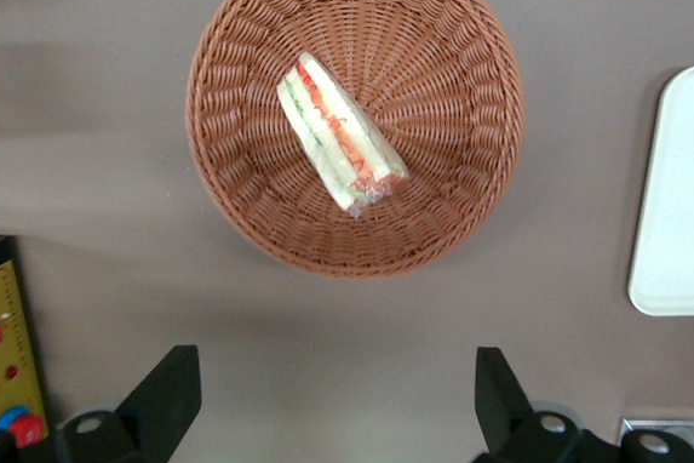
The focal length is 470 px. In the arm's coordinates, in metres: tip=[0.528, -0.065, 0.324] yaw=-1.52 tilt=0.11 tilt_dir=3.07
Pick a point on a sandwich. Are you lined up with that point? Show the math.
Sandwich: pixel (339, 148)
Spot straight below the gripper: (361, 202)
Offset right in the picture ≈ -0.016 m
Offset up in the picture ≈ 0.037 m
Picture right, in the arm's axes = (cos(yaw), sin(yaw)) = (cos(-1.52), sin(-1.52)) = (0.051, -0.999)
Picture up, in the arm's axes = (-sin(yaw), cos(yaw)) = (0.999, 0.051)
Move = offset right × picture right + offset up × picture up = -0.016 × (0.051, -0.999) + 0.037 × (0.999, 0.051) = (0.036, 0.018) m
Target = tip + move = (0.528, -0.065) + (0.036, 0.018) = (0.564, -0.047) m
Length of the move = √(0.036² + 0.018²) = 0.040 m
Lined up (within 0.02 m)? 0.040 ≥ 0.02, so no
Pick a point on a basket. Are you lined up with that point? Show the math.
Basket: pixel (229, 51)
Spot straight below the gripper: (361, 202)
Offset right in the picture ≈ -0.114 m
Offset up in the picture ≈ 0.112 m
Picture right, in the arm's axes = (cos(yaw), sin(yaw)) = (cos(-1.52), sin(-1.52)) = (0.051, -0.999)
Picture up, in the arm's axes = (-sin(yaw), cos(yaw)) = (0.999, 0.051)
Move = offset right × picture right + offset up × picture up = -0.114 × (0.051, -0.999) + 0.112 × (0.999, 0.051) = (0.106, 0.120) m
Target = tip + move = (0.528, -0.065) + (0.106, 0.120) = (0.634, 0.055) m
Length of the move = √(0.106² + 0.120²) = 0.160 m
Lined up (within 0.02 m)? 0.160 ≥ 0.02, so no
